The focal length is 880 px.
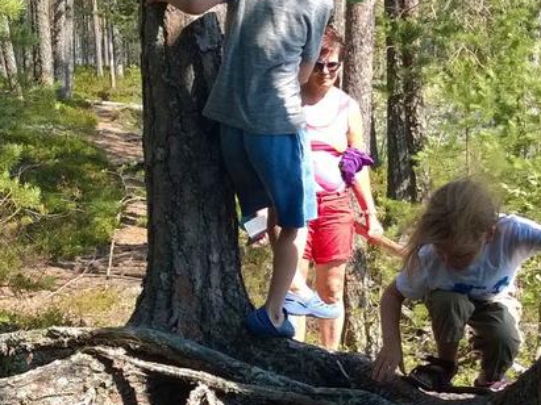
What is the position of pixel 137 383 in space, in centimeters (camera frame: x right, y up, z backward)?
(-57, -78, -374)

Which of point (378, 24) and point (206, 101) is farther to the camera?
point (378, 24)

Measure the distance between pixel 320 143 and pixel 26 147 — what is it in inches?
215

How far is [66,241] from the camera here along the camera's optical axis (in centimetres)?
840

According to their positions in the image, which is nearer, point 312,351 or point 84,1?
point 312,351

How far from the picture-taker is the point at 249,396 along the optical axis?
353 cm

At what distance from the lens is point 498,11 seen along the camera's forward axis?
8.66m

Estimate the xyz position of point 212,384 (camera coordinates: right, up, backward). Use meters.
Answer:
(-0.23, -0.74, -3.52)

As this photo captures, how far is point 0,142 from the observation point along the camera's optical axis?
8.78 meters

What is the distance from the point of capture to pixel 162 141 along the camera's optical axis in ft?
12.4

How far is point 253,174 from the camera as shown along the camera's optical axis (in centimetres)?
372

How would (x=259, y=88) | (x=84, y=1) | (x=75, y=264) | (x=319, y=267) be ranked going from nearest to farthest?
(x=259, y=88), (x=319, y=267), (x=75, y=264), (x=84, y=1)

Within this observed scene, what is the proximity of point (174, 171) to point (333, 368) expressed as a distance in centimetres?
108

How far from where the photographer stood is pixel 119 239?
11.0m

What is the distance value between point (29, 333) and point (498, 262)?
214 centimetres

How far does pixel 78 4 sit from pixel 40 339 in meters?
42.6

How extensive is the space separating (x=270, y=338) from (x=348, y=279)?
393cm

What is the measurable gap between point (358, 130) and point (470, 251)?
1.73 m

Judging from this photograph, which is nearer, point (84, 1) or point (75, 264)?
point (75, 264)

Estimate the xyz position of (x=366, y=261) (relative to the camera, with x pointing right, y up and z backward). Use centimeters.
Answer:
(90, -55, -824)

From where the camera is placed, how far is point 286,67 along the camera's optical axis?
11.5ft

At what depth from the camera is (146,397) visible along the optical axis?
3.76m

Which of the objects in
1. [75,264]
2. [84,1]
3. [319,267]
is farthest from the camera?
[84,1]
